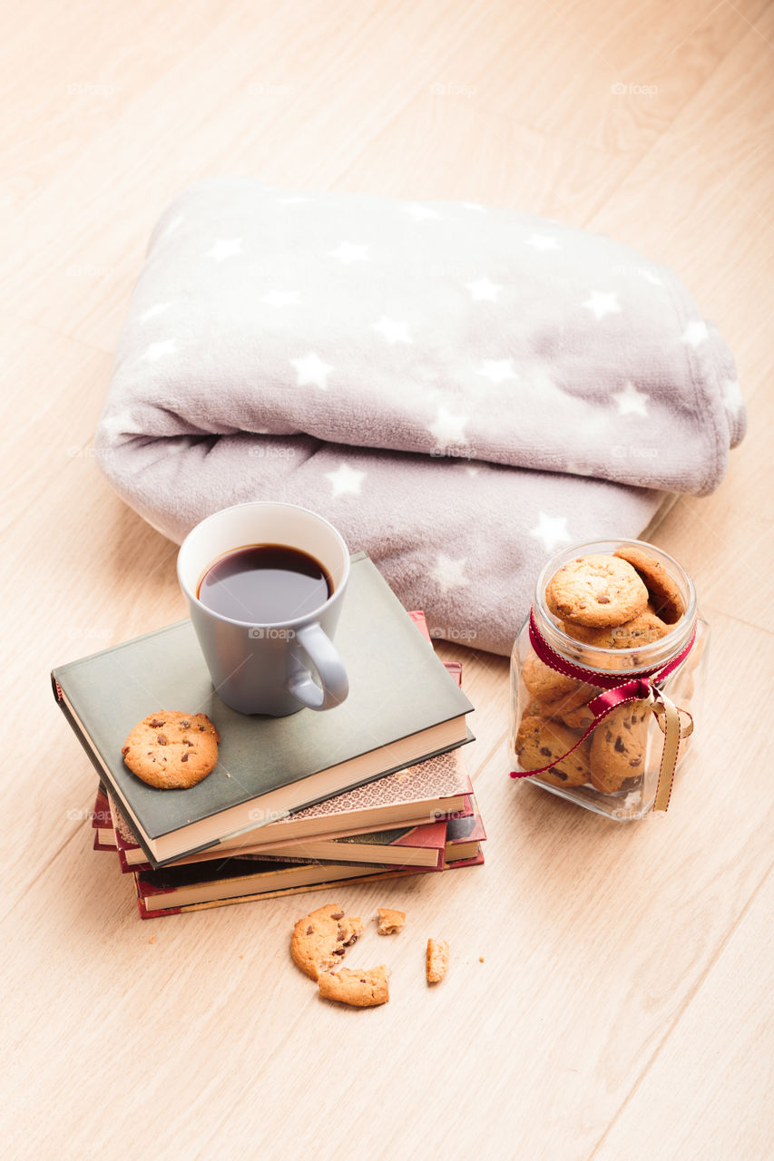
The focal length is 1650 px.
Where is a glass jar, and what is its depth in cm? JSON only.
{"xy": [592, 672], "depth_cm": 81.0}
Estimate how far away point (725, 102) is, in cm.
128.4
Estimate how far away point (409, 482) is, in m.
0.962
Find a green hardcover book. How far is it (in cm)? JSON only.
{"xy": [257, 745], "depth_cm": 81.1}
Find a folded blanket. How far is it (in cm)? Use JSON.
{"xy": [416, 386], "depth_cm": 96.4}
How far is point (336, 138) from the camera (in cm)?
126.6
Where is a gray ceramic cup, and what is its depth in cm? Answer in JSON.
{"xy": [269, 647], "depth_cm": 77.1}
